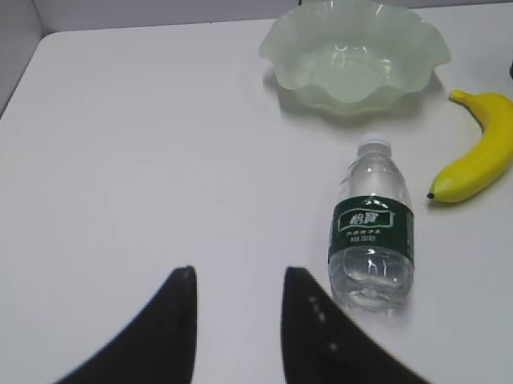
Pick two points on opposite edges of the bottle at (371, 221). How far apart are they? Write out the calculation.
True span ~ 6.3 cm
Edge pixels: (333, 221), (413, 221)
Span in the image = 413 - 333 = 80 px
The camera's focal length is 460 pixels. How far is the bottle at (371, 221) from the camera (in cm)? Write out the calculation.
Distance from the camera = focal length * true span / span in the image = 460 * 6.3 / 80 = 36.2 cm
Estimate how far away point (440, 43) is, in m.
0.54
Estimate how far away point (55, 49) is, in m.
0.67
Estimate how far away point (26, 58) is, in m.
0.65
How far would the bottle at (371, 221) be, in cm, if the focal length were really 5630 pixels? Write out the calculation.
Distance from the camera = focal length * true span / span in the image = 5630 * 6.3 / 80 = 443.4 cm
